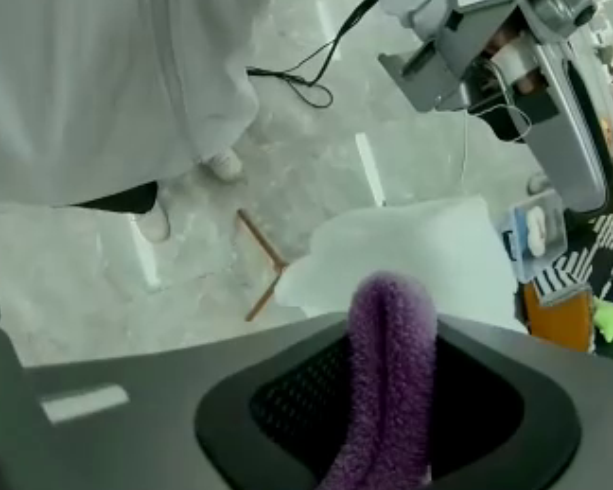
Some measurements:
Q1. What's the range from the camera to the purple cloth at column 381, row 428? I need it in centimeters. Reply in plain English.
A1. In camera coordinates, the purple cloth at column 381, row 428 has a depth of 8 cm.

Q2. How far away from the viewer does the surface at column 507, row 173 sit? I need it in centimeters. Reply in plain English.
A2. The distance between the lens and the surface at column 507, row 173 is 151 cm.

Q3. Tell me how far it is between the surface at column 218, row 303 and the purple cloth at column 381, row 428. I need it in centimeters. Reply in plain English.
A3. distance from the surface at column 218, row 303 to the purple cloth at column 381, row 428 is roughly 106 cm

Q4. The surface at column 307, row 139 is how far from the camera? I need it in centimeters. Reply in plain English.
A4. The distance from the camera to the surface at column 307, row 139 is 113 cm.

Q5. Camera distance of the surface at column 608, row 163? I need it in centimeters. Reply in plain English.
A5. The surface at column 608, row 163 lies at roughly 13 cm from the camera.

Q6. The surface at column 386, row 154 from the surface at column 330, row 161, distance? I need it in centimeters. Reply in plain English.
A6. The segment joining the surface at column 386, row 154 and the surface at column 330, row 161 has a length of 29 cm.

